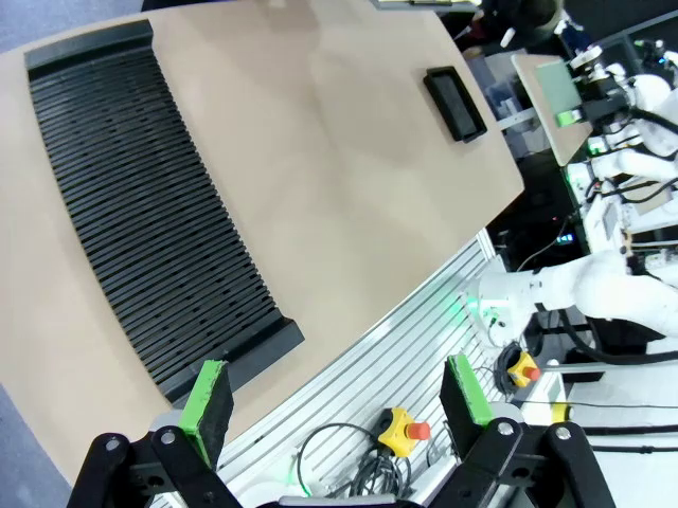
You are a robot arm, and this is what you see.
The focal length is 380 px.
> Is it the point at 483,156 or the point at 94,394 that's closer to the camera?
The point at 94,394
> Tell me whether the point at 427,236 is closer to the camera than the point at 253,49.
No
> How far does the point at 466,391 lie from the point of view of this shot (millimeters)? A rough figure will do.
Approximately 115 mm
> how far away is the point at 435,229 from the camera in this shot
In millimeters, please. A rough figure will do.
Approximately 728 mm
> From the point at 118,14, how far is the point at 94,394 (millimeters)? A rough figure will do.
Approximately 1645 mm
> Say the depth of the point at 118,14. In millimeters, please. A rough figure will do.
Approximately 1220 mm
